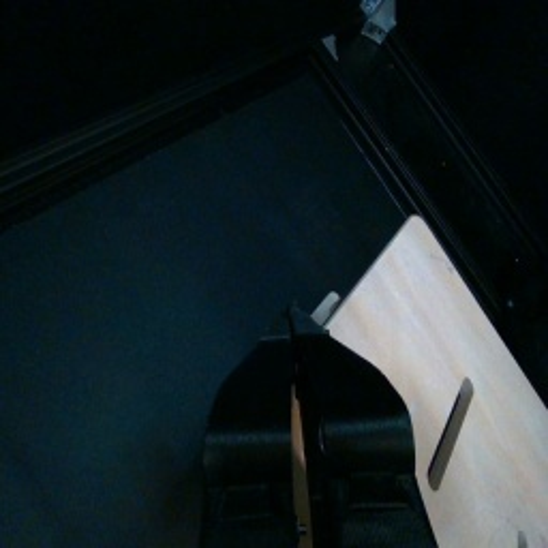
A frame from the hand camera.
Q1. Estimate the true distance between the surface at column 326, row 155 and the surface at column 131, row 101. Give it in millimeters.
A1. 197 mm or so.

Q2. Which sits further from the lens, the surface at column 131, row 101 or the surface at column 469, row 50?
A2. That's the surface at column 469, row 50.

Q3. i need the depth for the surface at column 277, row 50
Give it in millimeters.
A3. Its depth is about 353 mm.

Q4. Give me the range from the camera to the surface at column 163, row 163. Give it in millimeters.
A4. It's 271 mm away.

